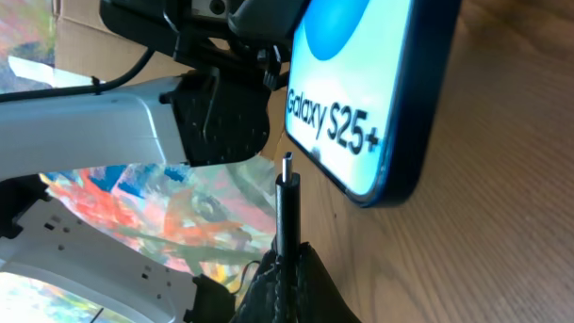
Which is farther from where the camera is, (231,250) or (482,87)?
(231,250)

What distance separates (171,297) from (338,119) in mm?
343

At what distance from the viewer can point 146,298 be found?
318mm

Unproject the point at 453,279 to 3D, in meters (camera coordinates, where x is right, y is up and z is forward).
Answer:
(0.114, -0.080, 0.209)

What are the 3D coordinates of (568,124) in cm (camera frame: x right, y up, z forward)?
(15.3, 2.0, 16.7)

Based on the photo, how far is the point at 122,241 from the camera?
106.6 centimetres

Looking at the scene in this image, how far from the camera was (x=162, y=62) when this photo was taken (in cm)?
74.5

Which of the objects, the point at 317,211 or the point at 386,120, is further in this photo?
the point at 317,211

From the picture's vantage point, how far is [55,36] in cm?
72.3

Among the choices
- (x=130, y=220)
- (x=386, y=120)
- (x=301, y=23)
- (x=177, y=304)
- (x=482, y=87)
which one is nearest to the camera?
(x=386, y=120)

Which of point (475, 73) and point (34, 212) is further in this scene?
point (34, 212)

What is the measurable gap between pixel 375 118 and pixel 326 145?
23mm

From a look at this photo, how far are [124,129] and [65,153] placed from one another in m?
0.055

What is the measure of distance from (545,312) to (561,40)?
155 millimetres

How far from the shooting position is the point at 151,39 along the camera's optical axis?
0.626 ft

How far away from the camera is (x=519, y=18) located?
21.6 centimetres

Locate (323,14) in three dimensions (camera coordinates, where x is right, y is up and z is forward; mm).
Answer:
(10, 39, 80)

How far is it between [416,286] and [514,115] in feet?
0.466

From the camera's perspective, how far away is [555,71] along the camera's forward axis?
0.182 meters

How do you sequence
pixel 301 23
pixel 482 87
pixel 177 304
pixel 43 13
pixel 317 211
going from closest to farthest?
pixel 301 23 → pixel 482 87 → pixel 177 304 → pixel 317 211 → pixel 43 13

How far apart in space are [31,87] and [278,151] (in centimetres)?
66.7

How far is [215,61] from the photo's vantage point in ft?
0.682

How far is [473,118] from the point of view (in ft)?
0.756
